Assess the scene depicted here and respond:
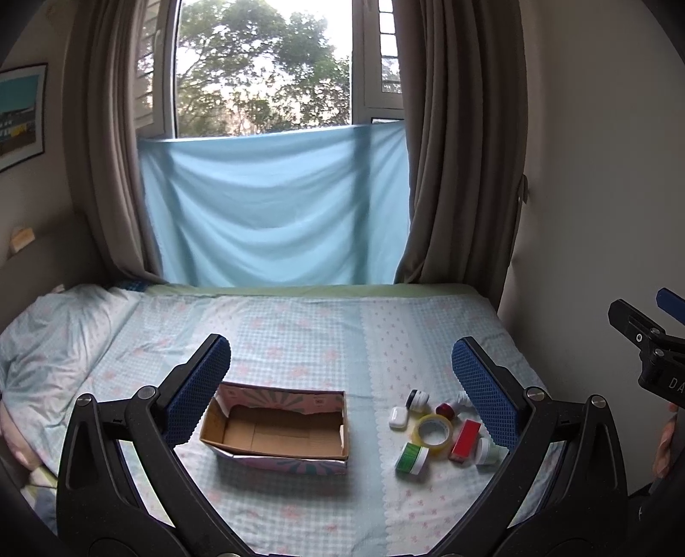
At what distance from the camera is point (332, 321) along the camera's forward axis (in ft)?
2.870

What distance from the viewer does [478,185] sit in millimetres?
862

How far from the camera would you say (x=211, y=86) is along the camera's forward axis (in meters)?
0.874

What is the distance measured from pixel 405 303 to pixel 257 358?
54.5 centimetres

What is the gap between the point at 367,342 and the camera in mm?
788

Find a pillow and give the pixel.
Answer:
(51, 339)

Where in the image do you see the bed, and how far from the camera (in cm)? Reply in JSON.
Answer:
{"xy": [320, 334], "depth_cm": 82.2}

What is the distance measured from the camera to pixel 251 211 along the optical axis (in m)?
1.116

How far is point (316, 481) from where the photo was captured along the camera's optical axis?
1.371ft

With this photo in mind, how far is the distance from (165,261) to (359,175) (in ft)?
3.708

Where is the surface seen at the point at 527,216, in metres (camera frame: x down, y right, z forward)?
(-0.181, 0.727, 0.843)

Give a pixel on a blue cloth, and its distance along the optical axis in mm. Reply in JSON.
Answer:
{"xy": [273, 206], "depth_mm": 1109}

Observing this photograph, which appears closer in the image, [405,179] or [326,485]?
[326,485]

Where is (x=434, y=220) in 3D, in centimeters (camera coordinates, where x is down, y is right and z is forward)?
(-15.3, 33.5, 91.3)

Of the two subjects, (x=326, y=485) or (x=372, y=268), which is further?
(x=372, y=268)

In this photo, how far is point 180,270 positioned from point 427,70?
58.36 inches

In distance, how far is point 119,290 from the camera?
86.7 centimetres

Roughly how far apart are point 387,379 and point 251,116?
3.643 ft

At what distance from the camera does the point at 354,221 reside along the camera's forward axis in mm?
1152
